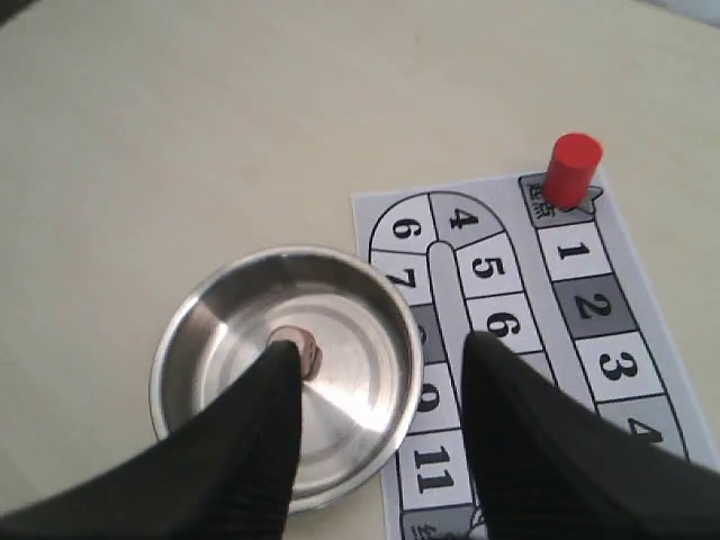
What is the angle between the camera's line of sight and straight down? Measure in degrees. 28
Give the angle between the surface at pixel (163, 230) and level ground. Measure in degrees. 0
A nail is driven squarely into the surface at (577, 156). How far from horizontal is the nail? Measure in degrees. 88
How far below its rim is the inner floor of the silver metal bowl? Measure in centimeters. 4.2
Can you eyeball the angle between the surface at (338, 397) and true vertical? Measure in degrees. 89
